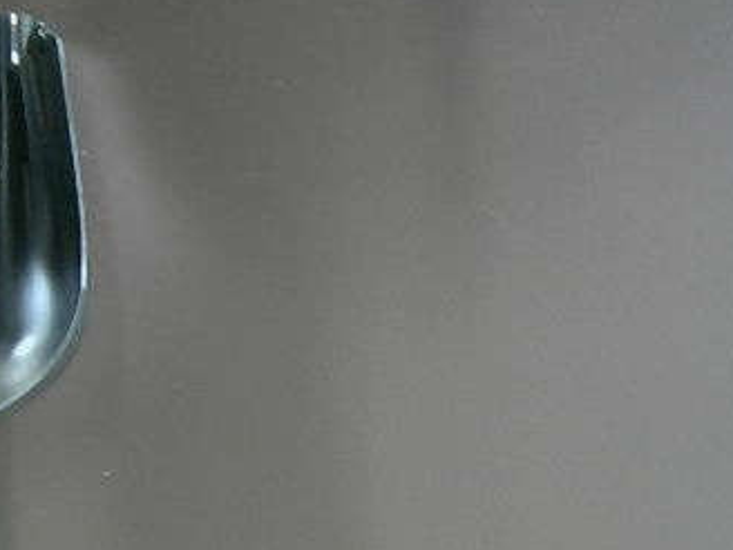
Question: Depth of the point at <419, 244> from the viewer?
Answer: roughly 0.377 m

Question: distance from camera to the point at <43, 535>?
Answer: roughly 0.397 m

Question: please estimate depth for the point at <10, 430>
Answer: roughly 0.398 m

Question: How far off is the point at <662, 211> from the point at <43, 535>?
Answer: roughly 0.259 m

